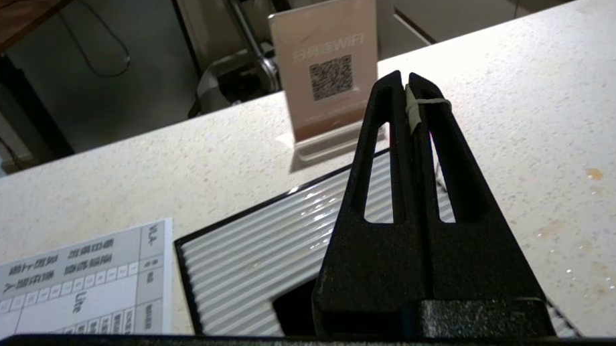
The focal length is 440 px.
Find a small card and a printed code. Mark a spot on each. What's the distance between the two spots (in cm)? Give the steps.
Small card: pixel (323, 33), depth ≈ 39.9 cm
Printed code: pixel (329, 72), depth ≈ 42.7 cm
Offset across the image ≈ 3.3 cm
Depth offset = 42.7 - 39.9 = 2.8 cm
Distance = sqrt(offset across the image^2 + depth offset^2) = sqrt(3.3^2 + 2.8^2) = 4.3 cm
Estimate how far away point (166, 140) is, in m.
0.49
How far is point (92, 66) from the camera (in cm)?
150.0
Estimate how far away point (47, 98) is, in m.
1.48
